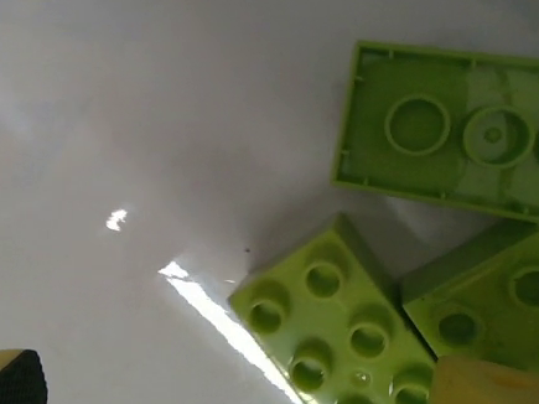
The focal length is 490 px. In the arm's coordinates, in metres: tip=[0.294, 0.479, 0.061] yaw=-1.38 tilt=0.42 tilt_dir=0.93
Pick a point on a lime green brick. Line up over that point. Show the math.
Lime green brick: pixel (504, 299)
Spot straight below the gripper: (260, 330)
Offset right in the image: about 0.051 m
Offset up in the image: about 0.014 m
Image right, in the arm's axes = (cos(yaw), sin(yaw)) = (cos(-1.38), sin(-1.38)) = (0.190, -0.982)
Image up, in the arm's axes = (-sin(yaw), cos(yaw)) = (0.982, 0.190)
Move = offset right * image right + offset up * image up = 0.051 * (0.190, -0.982) + 0.014 * (0.982, 0.190) = (0.023, -0.047) m
New position = tip + move = (0.294, 0.479) + (0.023, -0.047) = (0.317, 0.432) m
Length of the move = sqrt(0.023^2 + (-0.047)^2) = 0.052 m
Lined up before the move (within 0.02 m)? 0.052 >= 0.02, so no
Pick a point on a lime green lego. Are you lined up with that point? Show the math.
Lime green lego: pixel (320, 311)
Spot straight below the gripper: (260, 330)
Offset right in the image: about 0.013 m
Offset up in the image: about 0.006 m
Image right, in the arm's axes = (cos(yaw), sin(yaw)) = (cos(-1.38), sin(-1.38)) = (0.190, -0.982)
Image up, in the arm's axes = (-sin(yaw), cos(yaw)) = (0.982, 0.190)
Move = offset right * image right + offset up * image up = 0.013 * (0.190, -0.982) + 0.006 * (0.982, 0.190) = (0.008, -0.012) m
New position = tip + move = (0.294, 0.479) + (0.008, -0.012) = (0.302, 0.467) m
Length of the move = sqrt(0.008^2 + (-0.012)^2) = 0.014 m
Lined up (within 0.02 m)? 0.014 < 0.02, so yes
